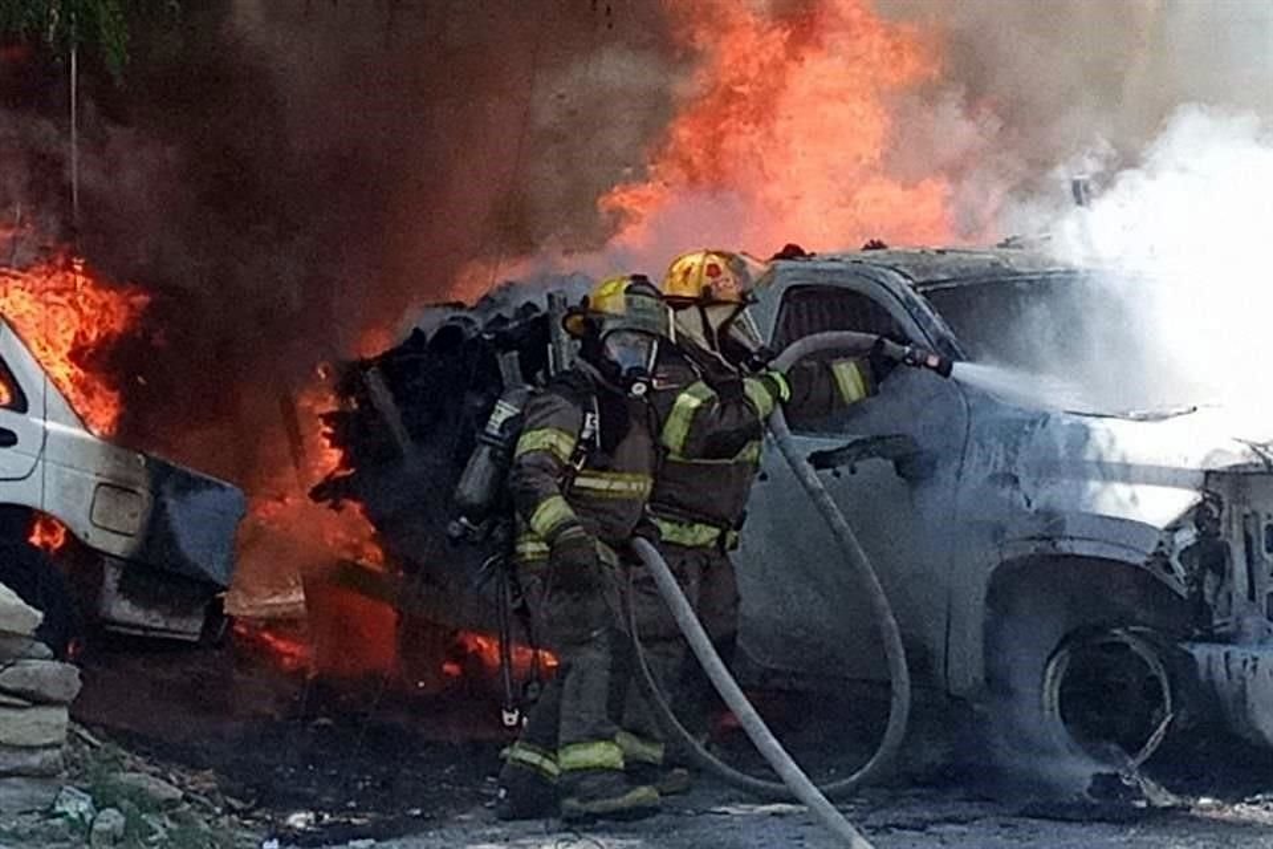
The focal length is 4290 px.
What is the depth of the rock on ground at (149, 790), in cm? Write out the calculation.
Edges: (115, 777), (182, 799)
True size ≈ 24.5 cm
Apparent size = √((182 − 115)² + (799 − 777)²) = 71 px
Distance = focal length × true size / apparent size = 4290 × 24.5 / 71 = 1480.4 cm
